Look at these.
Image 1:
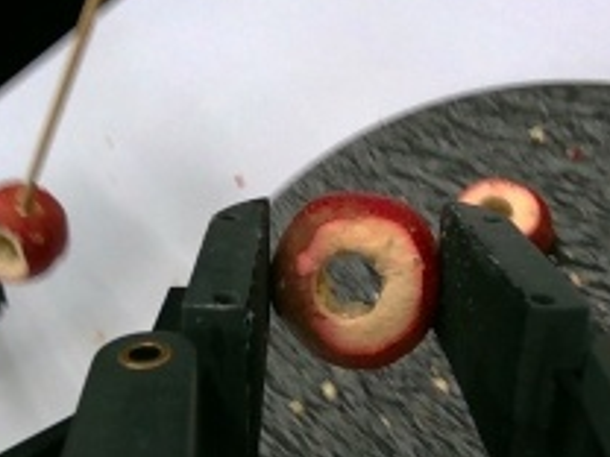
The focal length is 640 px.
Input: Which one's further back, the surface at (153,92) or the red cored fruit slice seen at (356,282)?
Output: The surface at (153,92).
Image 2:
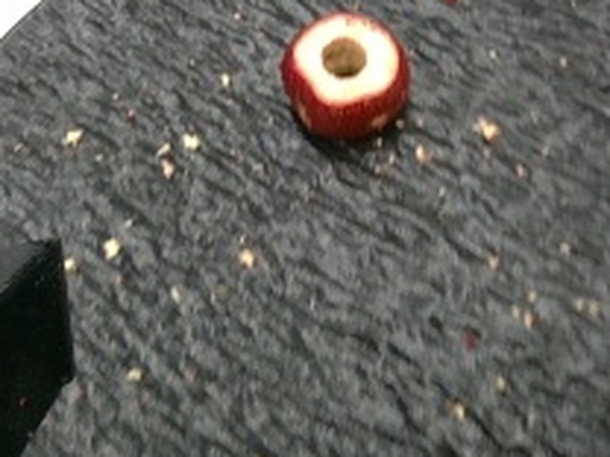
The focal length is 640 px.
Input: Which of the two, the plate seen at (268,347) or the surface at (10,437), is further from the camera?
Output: The plate seen at (268,347).
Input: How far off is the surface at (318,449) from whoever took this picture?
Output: 141 mm.
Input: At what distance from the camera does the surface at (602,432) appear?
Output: 132 mm.
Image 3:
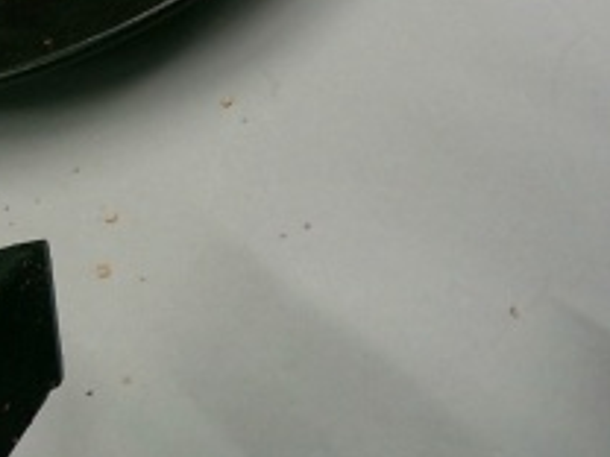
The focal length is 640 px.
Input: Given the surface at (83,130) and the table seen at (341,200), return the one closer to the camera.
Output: The table seen at (341,200).
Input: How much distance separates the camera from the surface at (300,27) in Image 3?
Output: 165 mm.
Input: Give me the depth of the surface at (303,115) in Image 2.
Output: 158 mm.
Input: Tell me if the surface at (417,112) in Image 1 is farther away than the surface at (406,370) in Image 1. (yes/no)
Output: Yes.
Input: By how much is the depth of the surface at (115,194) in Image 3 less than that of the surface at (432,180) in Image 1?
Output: 82 mm.
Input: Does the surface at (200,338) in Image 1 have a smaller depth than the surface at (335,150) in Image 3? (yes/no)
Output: Yes.
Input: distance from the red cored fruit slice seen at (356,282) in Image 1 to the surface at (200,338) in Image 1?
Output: 149 mm.
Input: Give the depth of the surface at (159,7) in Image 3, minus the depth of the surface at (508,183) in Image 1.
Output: -55 mm.
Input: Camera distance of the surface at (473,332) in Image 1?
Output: 88 mm.
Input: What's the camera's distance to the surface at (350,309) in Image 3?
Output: 123 mm.
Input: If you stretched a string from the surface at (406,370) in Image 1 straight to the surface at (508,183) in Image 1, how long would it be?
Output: 66 mm.
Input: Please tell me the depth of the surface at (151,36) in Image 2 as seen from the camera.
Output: 177 mm.
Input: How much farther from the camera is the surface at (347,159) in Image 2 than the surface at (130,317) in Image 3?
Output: 34 mm.
